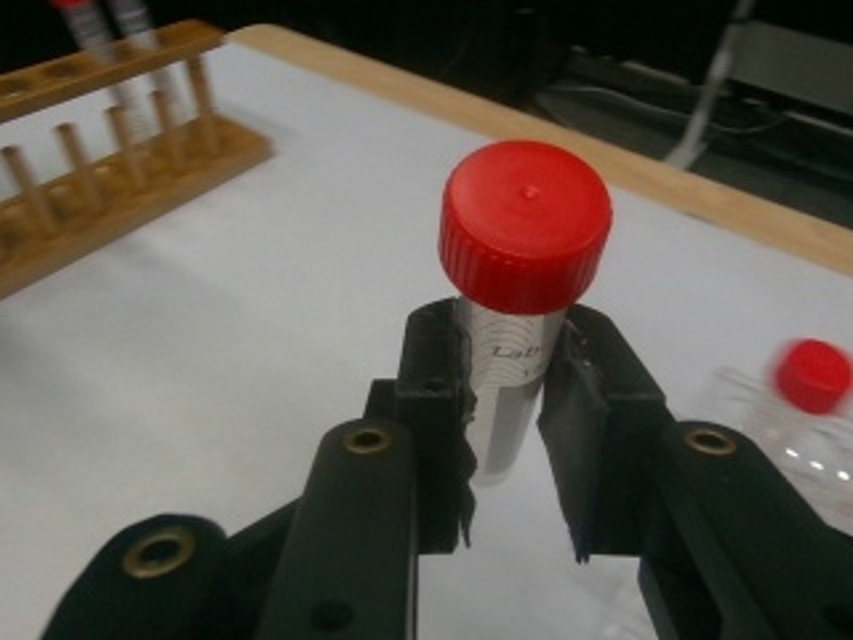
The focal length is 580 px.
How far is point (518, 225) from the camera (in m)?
0.07
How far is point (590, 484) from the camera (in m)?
0.08
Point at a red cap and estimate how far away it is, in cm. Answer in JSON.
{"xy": [529, 209], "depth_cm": 7.0}
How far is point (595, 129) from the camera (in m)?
1.77
